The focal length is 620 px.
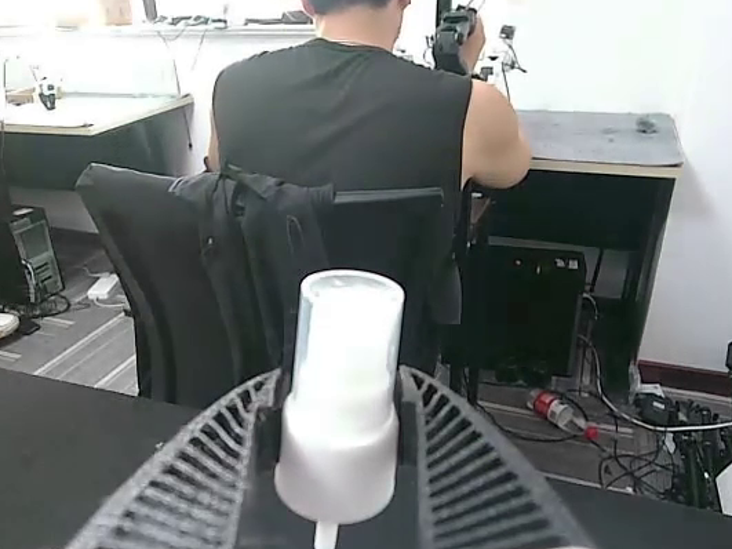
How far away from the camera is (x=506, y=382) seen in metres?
1.65

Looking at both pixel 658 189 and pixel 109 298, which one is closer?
pixel 658 189

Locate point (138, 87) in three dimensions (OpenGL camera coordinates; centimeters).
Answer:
(-83.3, 68.4, -229.1)

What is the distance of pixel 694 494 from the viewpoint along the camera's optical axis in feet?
3.87

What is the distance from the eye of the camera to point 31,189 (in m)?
2.42

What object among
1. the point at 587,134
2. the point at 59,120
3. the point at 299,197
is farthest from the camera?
the point at 59,120

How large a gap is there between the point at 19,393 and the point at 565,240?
4.615 feet

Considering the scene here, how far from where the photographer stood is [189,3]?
2162 mm

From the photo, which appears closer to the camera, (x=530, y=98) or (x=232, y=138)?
(x=232, y=138)

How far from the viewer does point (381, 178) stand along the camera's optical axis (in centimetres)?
82.5

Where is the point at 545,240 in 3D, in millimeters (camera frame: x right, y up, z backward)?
(502, 95, -1749)

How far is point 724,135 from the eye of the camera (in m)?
1.45

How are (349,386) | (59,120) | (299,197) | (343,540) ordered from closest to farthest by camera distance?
1. (349,386)
2. (343,540)
3. (299,197)
4. (59,120)

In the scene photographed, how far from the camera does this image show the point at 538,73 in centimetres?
168.8

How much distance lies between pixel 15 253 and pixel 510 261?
169.6 cm

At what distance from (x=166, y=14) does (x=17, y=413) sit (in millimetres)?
1892

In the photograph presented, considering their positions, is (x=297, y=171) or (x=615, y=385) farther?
(x=615, y=385)

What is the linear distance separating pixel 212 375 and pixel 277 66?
446 millimetres

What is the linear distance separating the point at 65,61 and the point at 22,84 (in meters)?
0.23

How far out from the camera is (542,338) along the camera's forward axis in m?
1.70

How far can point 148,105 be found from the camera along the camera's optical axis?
2147 mm

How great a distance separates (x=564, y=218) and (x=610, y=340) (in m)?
0.38

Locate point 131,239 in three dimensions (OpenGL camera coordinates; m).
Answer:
(-0.310, 0.046, -0.826)
